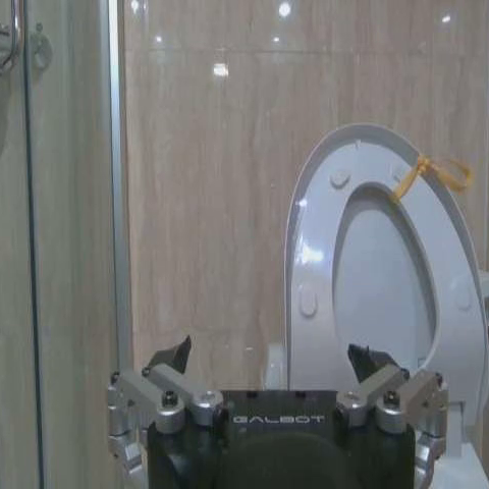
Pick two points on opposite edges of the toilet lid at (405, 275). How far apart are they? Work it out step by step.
True size ≈ 36.8 cm
Edges: (285, 275), (477, 275)
Size in pixels = 477 - 285 = 192 px
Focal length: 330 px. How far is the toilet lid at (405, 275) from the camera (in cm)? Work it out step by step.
Distance from the camera = focal length * true size / size in pixels = 330 * 36.8 / 192 = 63.2 cm
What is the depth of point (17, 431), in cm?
54.3
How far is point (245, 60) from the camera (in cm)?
93.7
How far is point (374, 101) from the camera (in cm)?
96.1
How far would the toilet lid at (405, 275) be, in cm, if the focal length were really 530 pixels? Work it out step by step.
Distance from the camera = focal length * true size / size in pixels = 530 * 36.8 / 192 = 101.6 cm
